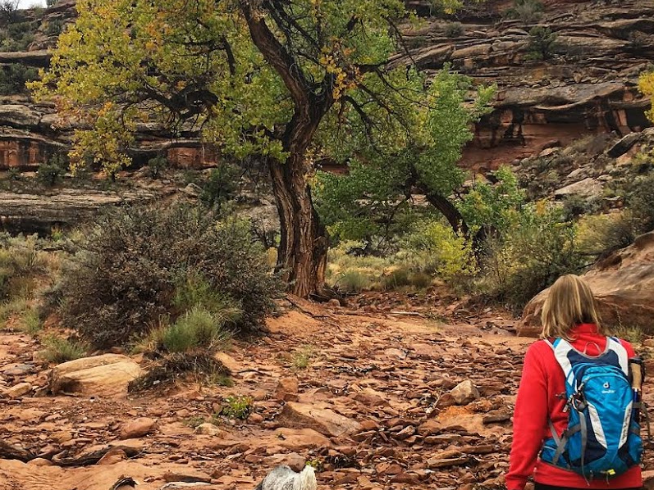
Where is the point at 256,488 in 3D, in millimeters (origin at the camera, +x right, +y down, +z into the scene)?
(-471, 1625, 5047)

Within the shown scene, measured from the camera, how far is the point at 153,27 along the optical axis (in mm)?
14445

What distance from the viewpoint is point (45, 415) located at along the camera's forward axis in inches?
299

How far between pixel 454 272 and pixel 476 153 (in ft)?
121

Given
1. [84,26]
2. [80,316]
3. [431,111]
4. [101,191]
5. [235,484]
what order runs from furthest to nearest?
[101,191], [431,111], [84,26], [80,316], [235,484]

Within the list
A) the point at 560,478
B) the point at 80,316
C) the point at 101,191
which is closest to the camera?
the point at 560,478

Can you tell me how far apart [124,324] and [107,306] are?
1.39 feet

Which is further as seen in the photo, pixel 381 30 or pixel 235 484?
pixel 381 30

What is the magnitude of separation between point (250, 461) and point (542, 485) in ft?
10.5

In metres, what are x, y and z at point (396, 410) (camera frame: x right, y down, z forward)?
(0.71, 1.71, 7.89)

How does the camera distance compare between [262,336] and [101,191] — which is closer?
[262,336]

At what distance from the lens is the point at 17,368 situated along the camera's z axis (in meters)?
9.48

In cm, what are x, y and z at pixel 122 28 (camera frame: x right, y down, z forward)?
(-384, -405, 1473)

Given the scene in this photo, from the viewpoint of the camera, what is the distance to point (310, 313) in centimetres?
1338

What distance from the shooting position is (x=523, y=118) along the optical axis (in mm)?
52979

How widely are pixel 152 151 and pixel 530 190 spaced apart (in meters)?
24.3

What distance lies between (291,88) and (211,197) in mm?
27214

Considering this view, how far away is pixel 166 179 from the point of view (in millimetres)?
48732

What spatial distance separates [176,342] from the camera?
351 inches

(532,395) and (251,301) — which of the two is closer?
(532,395)

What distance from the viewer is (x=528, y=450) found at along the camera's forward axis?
11.3ft

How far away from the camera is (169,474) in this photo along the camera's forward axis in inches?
226

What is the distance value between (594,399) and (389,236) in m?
26.5
